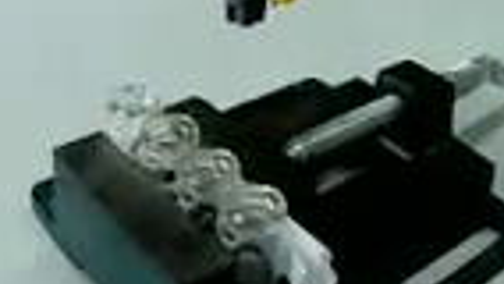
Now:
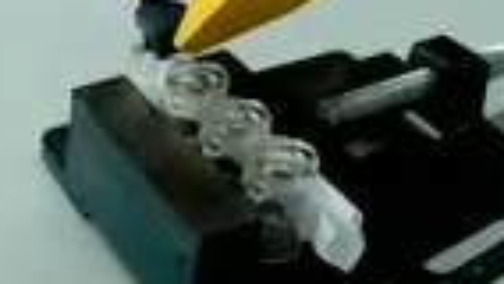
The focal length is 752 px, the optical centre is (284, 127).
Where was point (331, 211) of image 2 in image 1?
[302, 250]
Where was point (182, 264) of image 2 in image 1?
out of view
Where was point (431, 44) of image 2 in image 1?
[396, 69]
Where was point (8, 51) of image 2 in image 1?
out of view
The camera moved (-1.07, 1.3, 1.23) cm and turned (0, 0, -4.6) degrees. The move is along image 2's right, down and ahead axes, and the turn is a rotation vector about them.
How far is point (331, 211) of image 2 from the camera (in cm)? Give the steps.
In image 1: (302, 250)
Lens distortion: small
With the camera's turn undone = (302, 250) rotated by (0, 0, 4.6) degrees = (292, 251)
Parallax in y = 251 - 211 = 40 px
Pixels from centre = 251 - 127 = 124 px
Depth = (focal length · move down - pixels from centre · move ahead) / parallax = (752 · 1.3 - 124 · 1.23) / 40 = (977.6 - 152.52) / 40 = 825.08 / 40 = 20.6 cm
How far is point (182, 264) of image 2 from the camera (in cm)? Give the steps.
In image 1: out of view, so can't triangulate
Depth by eye ≈ 19.5 cm
